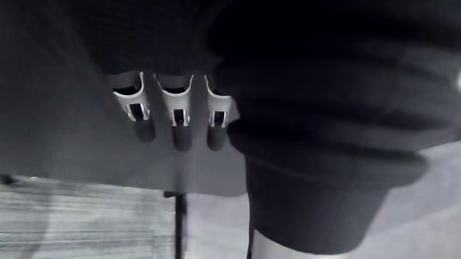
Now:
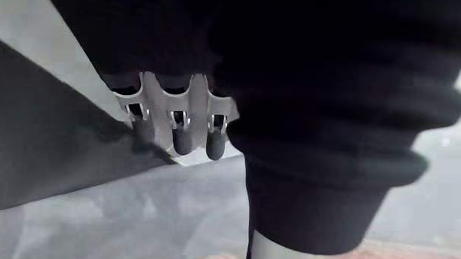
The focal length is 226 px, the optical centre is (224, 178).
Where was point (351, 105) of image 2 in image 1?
on the gripper
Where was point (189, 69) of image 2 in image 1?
on the gripper
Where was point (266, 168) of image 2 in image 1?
on the gripper
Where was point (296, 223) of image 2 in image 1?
on the gripper
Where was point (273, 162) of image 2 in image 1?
on the gripper
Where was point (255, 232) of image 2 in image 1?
on the gripper
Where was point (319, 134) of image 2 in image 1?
on the gripper
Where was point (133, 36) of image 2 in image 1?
on the gripper
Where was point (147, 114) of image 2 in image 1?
on the gripper
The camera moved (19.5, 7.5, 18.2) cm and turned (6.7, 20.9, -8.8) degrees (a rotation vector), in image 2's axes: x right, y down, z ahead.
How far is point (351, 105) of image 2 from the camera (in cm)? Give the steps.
Match in image 1: it moves with the camera, so can't triangulate
Estimated depth ≈ 5.2 cm
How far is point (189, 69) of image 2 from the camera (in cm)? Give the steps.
Match in image 1: it moves with the camera, so can't triangulate
Estimated depth ≈ 7.7 cm
